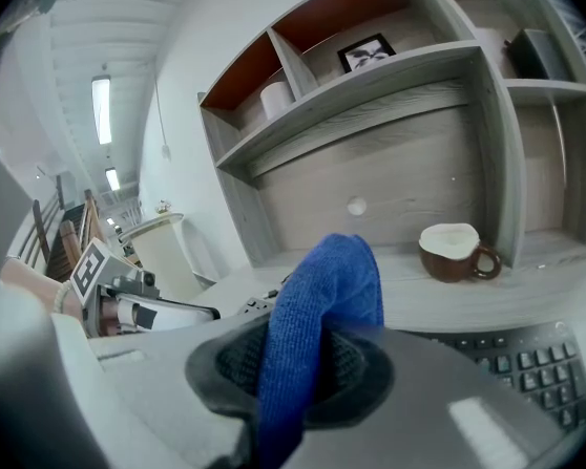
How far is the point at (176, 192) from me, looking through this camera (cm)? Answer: About 119.6 cm.
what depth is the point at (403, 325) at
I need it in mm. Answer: Approximately 158 mm.
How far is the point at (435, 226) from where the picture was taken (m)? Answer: 0.225 m.
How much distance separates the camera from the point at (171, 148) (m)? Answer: That's 0.996 m.
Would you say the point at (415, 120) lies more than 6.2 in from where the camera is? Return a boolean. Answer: true
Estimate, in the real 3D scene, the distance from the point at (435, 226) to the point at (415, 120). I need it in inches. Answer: I get 8.6 in.
